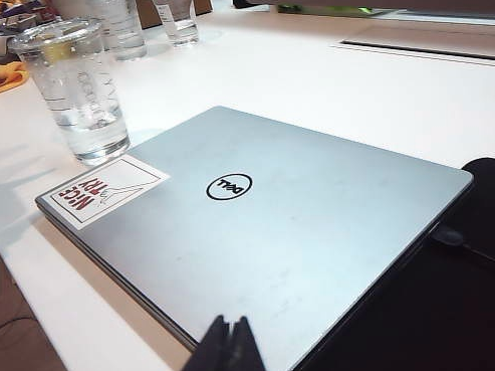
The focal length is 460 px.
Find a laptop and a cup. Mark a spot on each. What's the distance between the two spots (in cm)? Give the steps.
Laptop: pixel (237, 214), depth ~ 35.3 cm
Cup: pixel (63, 55), depth ~ 42.1 cm
Gap across the image ~ 21.5 cm
Depth gap = 42.1 - 35.3 = 6.8 cm
Total distance = sqrt(gap across the image**2 + depth gap**2) = sqrt(21.5**2 + 6.8**2) = 22.5 cm
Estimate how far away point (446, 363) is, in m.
0.232
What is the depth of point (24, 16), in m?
1.045
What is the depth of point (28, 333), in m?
1.339
